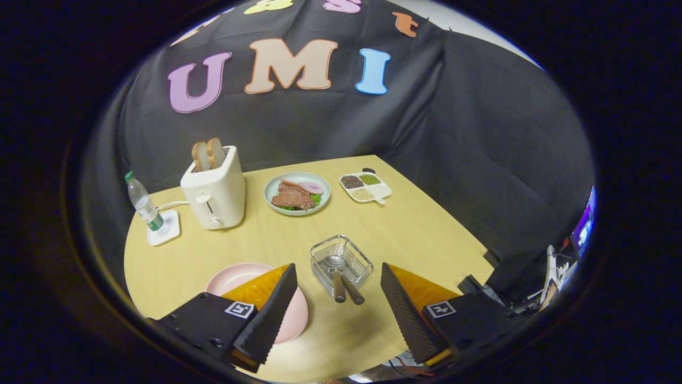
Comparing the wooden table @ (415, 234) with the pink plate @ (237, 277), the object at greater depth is the wooden table.
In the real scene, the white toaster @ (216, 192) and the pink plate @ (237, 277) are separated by 0.207 metres, point to point.
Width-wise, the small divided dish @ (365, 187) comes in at 0.173 metres.
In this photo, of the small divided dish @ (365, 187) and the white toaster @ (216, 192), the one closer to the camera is the white toaster.
